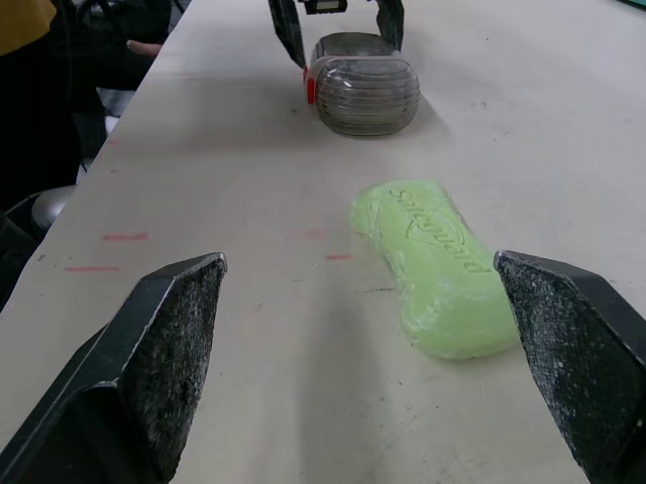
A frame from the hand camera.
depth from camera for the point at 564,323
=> Estimated at 74 mm.
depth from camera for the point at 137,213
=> Estimated at 192 mm.
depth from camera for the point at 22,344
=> Estimated at 137 mm.
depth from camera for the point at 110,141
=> Estimated at 246 mm.
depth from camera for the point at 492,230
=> Estimated at 196 mm.
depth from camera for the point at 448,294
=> Estimated at 140 mm.
